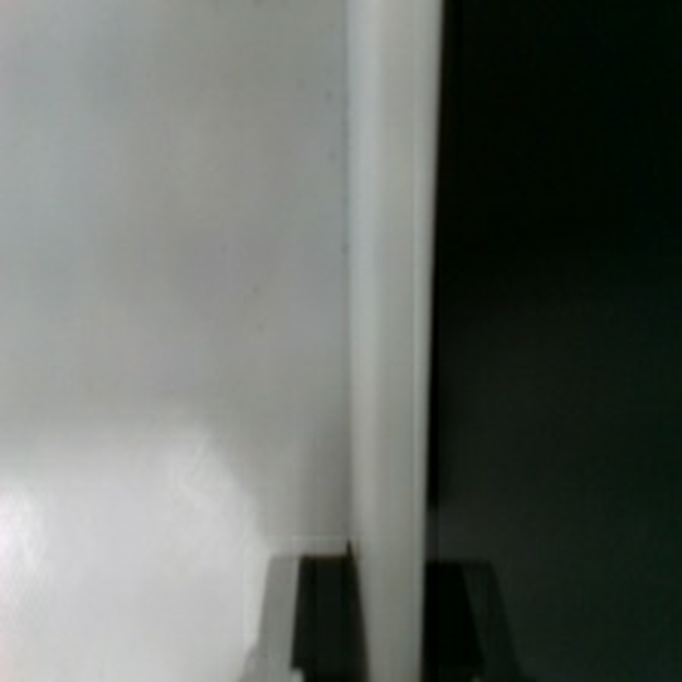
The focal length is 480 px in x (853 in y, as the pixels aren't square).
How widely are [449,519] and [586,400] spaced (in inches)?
1.16

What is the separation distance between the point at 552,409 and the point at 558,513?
14 millimetres

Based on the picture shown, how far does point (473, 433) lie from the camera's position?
0.304 ft

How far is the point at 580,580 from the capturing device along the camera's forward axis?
103 millimetres

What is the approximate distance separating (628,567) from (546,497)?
2.3 cm

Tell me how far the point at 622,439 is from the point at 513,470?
23 millimetres

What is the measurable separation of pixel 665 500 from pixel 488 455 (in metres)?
0.040

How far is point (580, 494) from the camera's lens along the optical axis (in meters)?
0.098

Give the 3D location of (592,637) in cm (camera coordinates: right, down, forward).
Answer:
(5.4, 3.7, 10.6)

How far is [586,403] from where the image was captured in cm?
9.4

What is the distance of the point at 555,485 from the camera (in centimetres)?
9.7

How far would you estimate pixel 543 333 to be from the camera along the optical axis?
0.090 meters

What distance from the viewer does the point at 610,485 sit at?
9.9 cm

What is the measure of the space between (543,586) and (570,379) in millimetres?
27

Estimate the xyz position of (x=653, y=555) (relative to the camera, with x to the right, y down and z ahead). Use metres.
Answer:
(0.066, 0.027, 0.103)

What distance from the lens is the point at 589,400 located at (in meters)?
0.094

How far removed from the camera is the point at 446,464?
3.66 inches

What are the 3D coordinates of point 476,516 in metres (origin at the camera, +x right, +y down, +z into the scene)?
(0.026, 0.020, 0.096)
